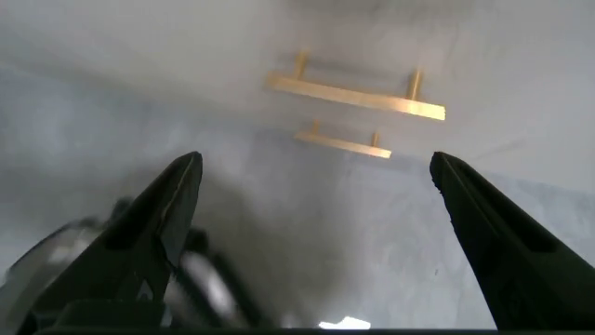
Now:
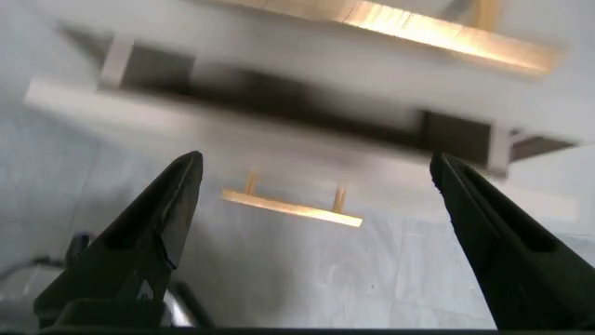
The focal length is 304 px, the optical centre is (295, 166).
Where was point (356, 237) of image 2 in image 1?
[418, 215]
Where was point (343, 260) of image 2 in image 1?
[402, 240]
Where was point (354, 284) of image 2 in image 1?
[414, 268]
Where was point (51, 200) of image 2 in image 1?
[106, 166]
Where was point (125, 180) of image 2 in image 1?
[171, 147]
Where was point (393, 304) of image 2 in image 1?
[461, 295]
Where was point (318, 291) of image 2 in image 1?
[372, 273]
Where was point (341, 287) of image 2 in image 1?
[399, 270]
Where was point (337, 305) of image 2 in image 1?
[394, 290]
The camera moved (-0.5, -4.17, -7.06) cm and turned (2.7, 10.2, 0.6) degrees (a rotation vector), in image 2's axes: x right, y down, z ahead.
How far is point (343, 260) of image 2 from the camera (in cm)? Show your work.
Same point in image 1: (402, 240)
Lens distortion: small
Without the rotation = (402, 240) rotated by (-2.7, -10.2, -0.6) degrees = (346, 251)
Disparity in y = 251 - 260 = -9 px, too small to triangulate
Estimated depth ~ 73.1 cm
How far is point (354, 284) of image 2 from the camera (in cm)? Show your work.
Same point in image 1: (414, 268)
Lens distortion: small
Without the rotation = (414, 268) rotated by (-2.7, -10.2, -0.6) degrees = (358, 278)
Disparity in y = 278 - 284 = -6 px, too small to triangulate
Estimated depth ~ 73.8 cm
